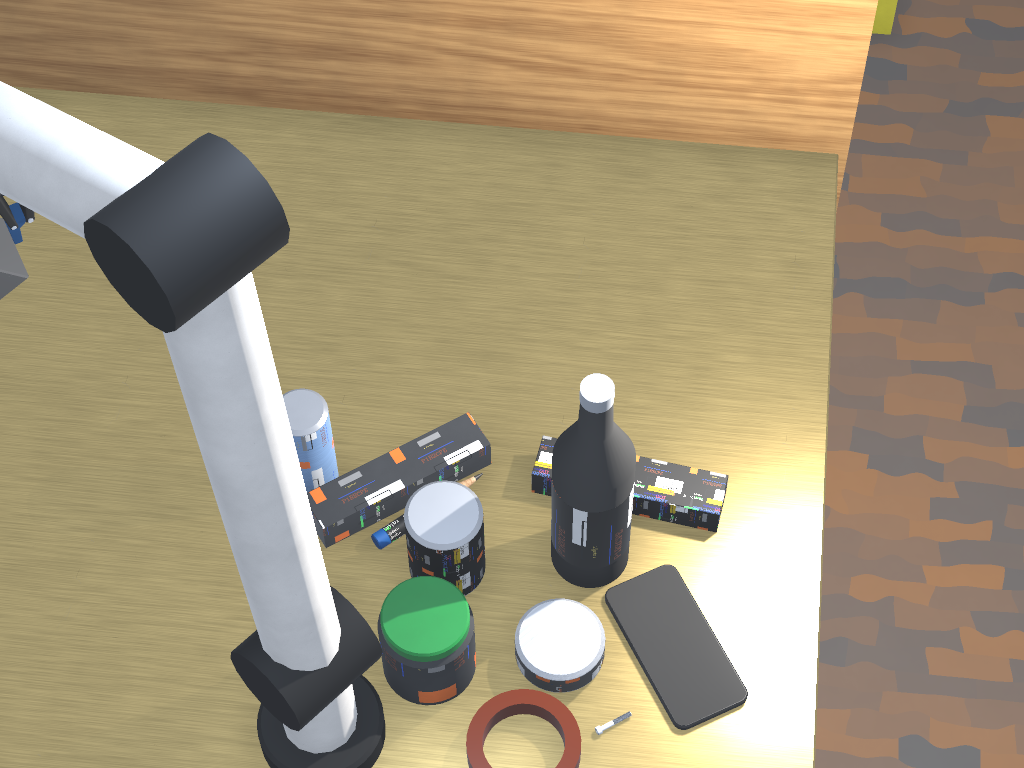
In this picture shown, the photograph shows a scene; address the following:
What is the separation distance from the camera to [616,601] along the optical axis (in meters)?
2.03

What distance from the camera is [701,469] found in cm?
207.5

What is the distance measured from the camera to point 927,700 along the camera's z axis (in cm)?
266.7

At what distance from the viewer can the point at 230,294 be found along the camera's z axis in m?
1.37

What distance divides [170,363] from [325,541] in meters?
0.28

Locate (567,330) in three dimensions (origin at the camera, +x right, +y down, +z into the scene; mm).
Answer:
(58, -56, 2209)

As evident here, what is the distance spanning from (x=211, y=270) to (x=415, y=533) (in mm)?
676

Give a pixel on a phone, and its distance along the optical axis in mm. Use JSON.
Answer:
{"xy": [676, 647], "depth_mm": 2003}

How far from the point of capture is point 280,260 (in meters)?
2.26

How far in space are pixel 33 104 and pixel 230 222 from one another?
0.656ft

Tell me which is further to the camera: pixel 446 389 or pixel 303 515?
pixel 446 389

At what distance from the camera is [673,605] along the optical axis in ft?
6.65

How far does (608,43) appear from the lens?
222.3cm

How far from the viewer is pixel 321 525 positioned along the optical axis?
2.04 m

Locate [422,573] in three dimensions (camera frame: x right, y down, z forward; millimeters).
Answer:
(-85, 180, 2006)

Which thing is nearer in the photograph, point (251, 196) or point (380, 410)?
point (251, 196)

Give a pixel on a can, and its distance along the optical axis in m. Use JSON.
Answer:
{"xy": [559, 645], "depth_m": 1.976}

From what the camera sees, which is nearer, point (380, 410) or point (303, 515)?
point (303, 515)

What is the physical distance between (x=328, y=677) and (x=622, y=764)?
32.0 cm
